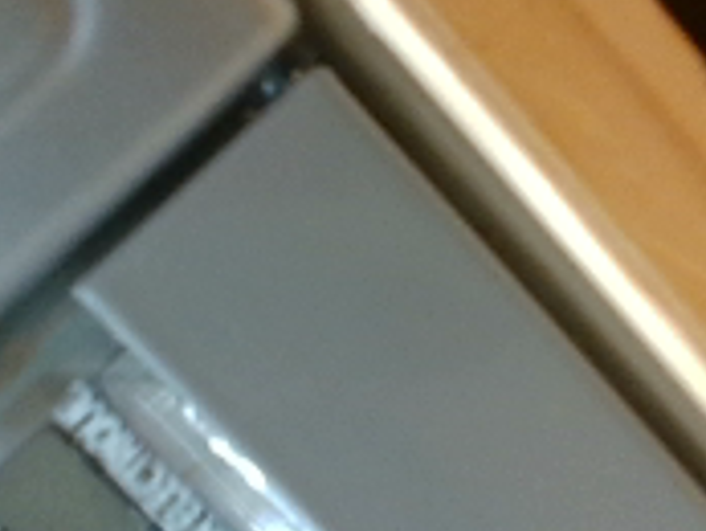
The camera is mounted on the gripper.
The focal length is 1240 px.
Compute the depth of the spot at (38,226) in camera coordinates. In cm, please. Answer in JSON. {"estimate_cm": 8.1}
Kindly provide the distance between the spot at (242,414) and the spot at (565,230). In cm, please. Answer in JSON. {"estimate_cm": 2.6}
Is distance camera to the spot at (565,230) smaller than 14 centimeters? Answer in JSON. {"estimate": true}
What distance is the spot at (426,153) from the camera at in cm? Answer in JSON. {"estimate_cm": 9.1}
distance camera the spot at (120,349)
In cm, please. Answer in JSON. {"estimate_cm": 8.3}
